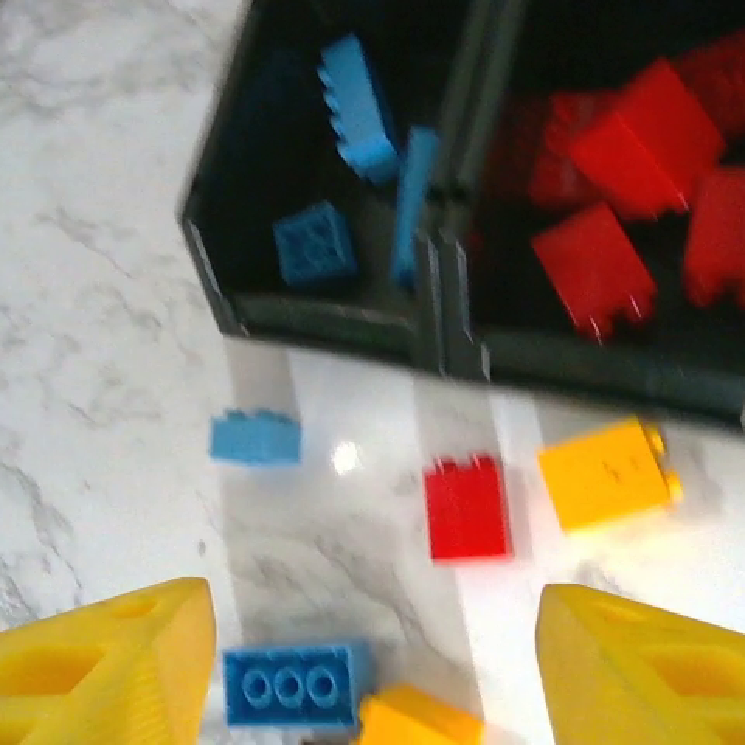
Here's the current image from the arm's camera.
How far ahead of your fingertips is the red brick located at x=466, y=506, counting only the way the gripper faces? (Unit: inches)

Close to 5.3in.

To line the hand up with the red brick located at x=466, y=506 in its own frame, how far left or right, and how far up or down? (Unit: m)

You'd move 0.036m to the right and 0.080m down.

